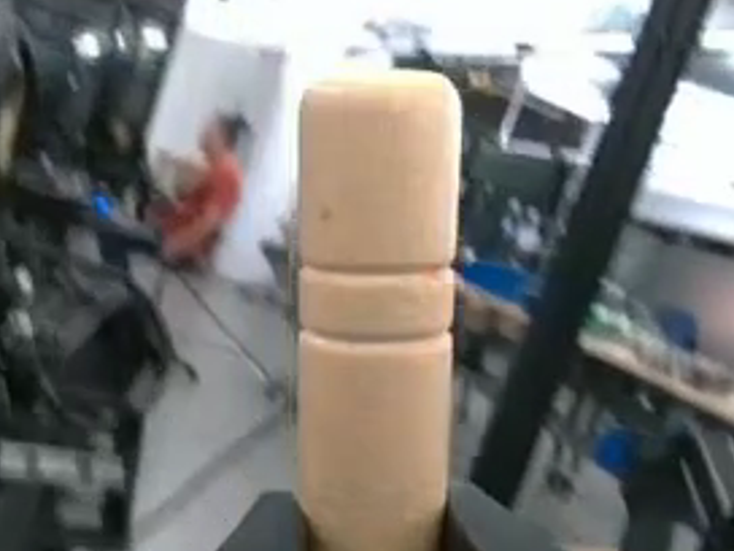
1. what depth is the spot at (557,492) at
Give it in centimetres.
I'd estimate 488 centimetres.
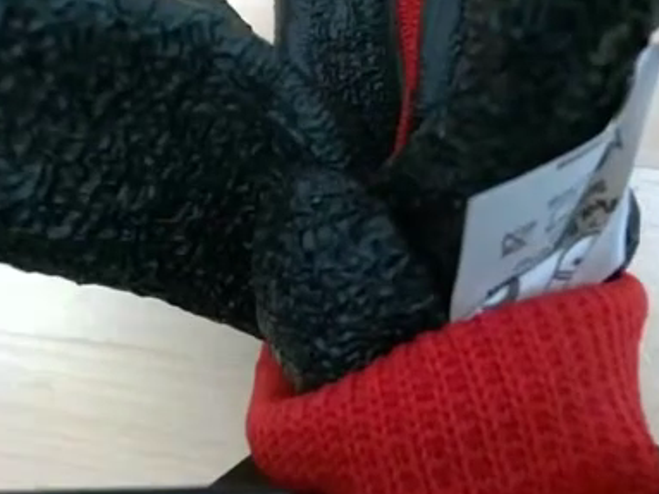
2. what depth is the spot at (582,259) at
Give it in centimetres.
I'd estimate 7 centimetres.
